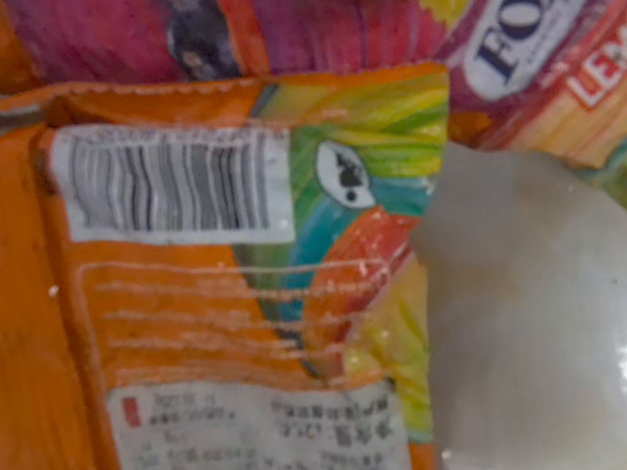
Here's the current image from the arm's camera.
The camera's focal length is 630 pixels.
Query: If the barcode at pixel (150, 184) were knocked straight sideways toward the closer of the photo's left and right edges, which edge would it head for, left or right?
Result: left
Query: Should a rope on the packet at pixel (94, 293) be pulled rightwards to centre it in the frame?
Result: yes
